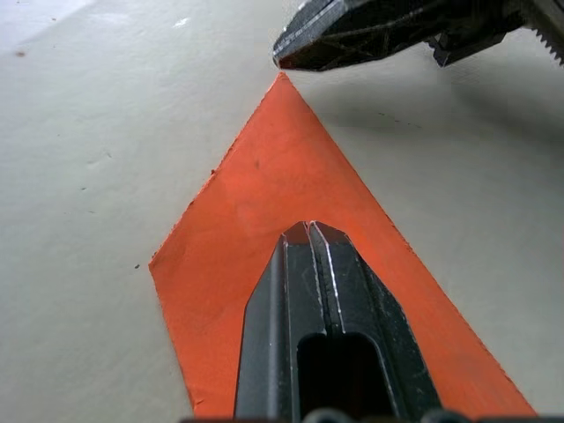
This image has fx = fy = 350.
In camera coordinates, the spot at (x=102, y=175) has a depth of 4.4 inches.
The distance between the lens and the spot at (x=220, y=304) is 3.6 inches.
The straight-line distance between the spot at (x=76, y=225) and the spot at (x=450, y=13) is 5.5 inches.
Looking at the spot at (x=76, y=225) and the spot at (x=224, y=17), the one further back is the spot at (x=224, y=17).
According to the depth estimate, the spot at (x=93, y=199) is 4.2 inches from the camera.
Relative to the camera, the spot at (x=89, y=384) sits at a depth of 3.1 inches.
